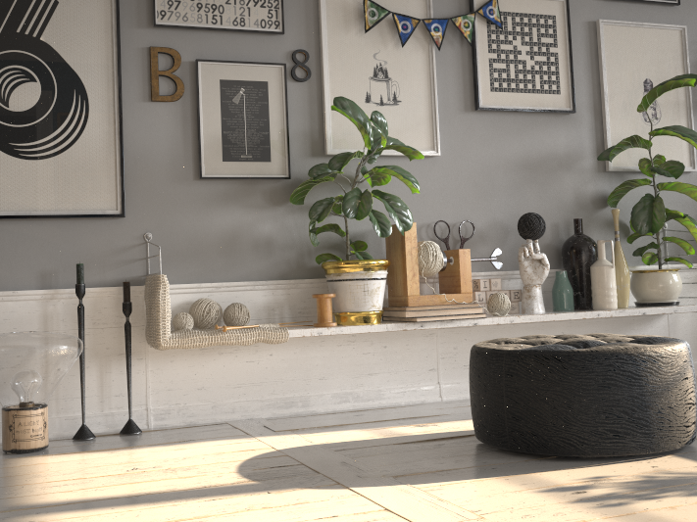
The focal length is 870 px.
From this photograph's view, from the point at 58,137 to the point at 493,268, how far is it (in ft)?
7.00

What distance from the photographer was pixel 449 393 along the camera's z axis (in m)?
4.15

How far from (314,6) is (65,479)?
239 centimetres

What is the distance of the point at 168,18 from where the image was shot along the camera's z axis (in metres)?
3.70

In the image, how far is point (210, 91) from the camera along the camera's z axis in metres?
3.76

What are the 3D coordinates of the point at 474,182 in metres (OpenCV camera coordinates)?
(0.62, -0.39, 4.27)

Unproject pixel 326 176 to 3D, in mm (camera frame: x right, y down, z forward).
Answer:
(-94, -366, 3752)

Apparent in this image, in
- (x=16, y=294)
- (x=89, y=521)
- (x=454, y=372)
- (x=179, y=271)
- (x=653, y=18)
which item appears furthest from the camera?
(x=653, y=18)

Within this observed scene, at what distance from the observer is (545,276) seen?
4143mm

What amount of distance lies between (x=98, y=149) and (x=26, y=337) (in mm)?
892

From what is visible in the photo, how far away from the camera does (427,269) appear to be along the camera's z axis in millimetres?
3861

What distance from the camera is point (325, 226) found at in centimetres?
371

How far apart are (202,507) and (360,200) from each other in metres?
1.65

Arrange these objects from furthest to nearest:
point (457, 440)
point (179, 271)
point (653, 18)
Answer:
point (653, 18)
point (179, 271)
point (457, 440)

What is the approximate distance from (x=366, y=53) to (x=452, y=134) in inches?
23.0

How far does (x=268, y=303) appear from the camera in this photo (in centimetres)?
384

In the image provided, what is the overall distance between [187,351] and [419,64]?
1.74 metres

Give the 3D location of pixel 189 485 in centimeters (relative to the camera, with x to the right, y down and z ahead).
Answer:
(-46, 65, 254)

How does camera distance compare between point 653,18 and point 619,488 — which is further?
point 653,18

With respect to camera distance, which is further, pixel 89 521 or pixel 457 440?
pixel 457 440

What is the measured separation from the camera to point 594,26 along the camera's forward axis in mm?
4590

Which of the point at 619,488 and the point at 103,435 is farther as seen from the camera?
the point at 103,435

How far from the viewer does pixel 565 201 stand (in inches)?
176
